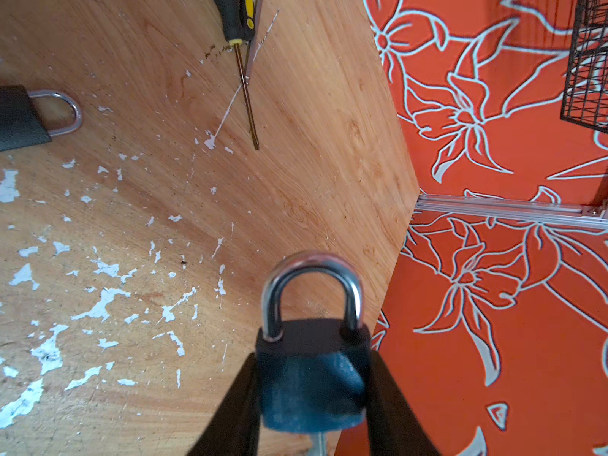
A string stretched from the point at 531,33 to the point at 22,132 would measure 0.599 metres.
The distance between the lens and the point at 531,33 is 0.368 metres.
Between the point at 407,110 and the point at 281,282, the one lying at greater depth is the point at 407,110.
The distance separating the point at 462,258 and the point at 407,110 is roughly 0.388 metres.
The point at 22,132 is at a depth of 0.157 metres.
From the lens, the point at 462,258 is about 0.670 metres away.
